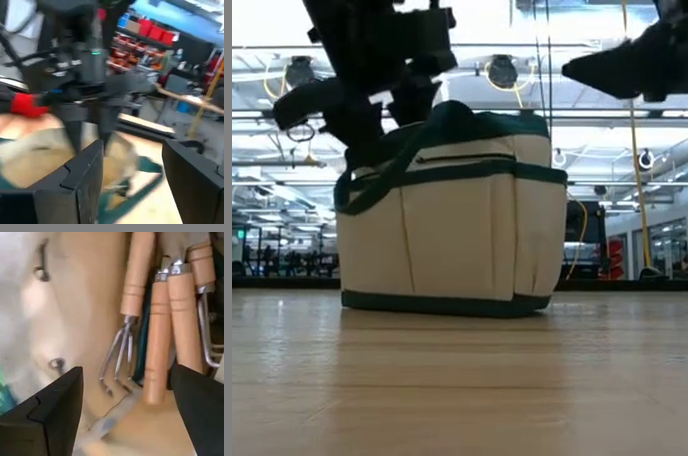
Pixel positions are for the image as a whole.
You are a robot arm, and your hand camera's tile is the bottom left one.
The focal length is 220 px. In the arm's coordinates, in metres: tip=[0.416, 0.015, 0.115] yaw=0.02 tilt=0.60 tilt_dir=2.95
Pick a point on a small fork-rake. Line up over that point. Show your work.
Small fork-rake: at (132, 291)
Where the gripper would land: (169, 343)
Offset right in the image ≈ -0.032 m
Offset up in the image ≈ 0.037 m
Image right, in the arm's axes = (cos(yaw), sin(yaw)) = (cos(0.02), sin(0.02)) = (1.000, 0.020)
Image up, in the arm's axes = (-sin(yaw), cos(yaw)) = (-0.020, 1.000)
Move = offset right * image right + offset up * image up = -0.032 * (1.000, 0.020) + 0.037 * (-0.020, 1.000) = (-0.033, 0.036) m
Goal = tip + move = (0.416, 0.015) + (-0.033, 0.036) = (0.383, 0.051) m
Length of the move = sqrt((-0.033)^2 + 0.036^2) = 0.049 m
Lined up before moving (within 0.02 m)? 0.049 >= 0.02, so no
